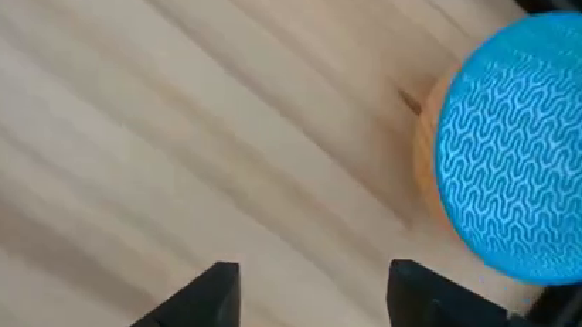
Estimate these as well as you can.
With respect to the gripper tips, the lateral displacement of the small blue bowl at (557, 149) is 0.11 metres to the right.
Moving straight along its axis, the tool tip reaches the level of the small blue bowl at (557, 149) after 0.10 metres.
